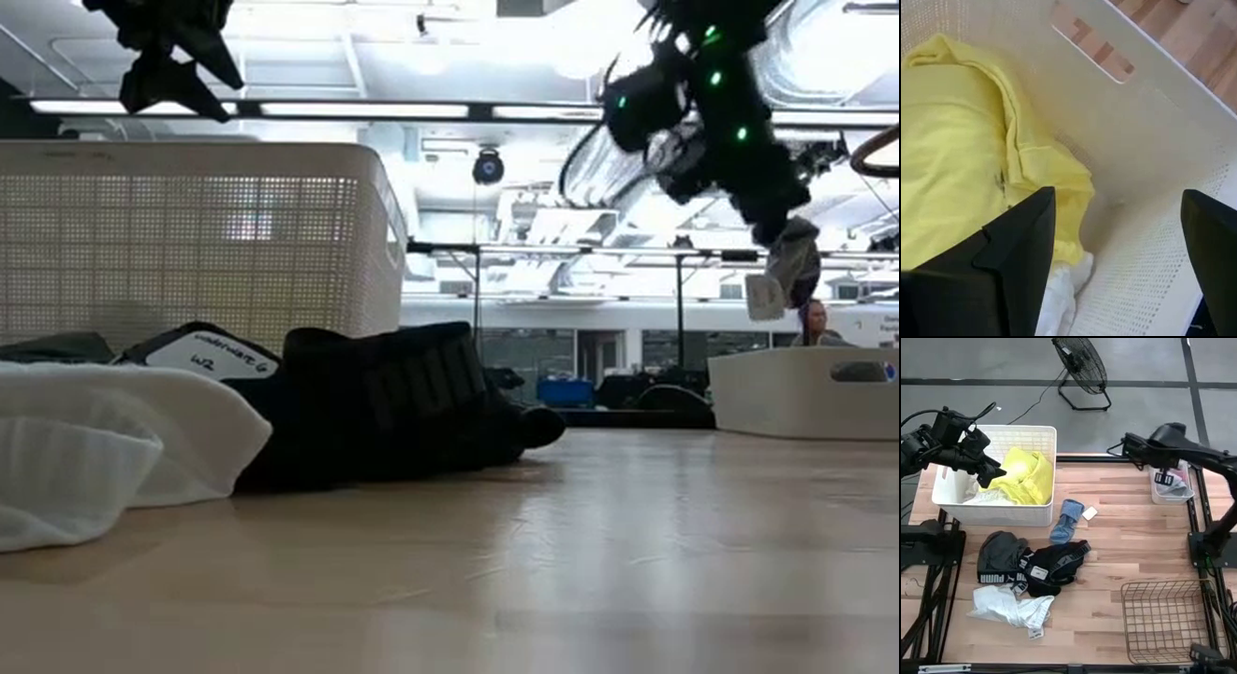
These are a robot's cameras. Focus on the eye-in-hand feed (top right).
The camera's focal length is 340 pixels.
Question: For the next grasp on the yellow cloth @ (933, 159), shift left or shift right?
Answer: Going by the photo, left.

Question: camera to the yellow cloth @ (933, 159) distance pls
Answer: The yellow cloth @ (933, 159) sits about 9.0 inches away.

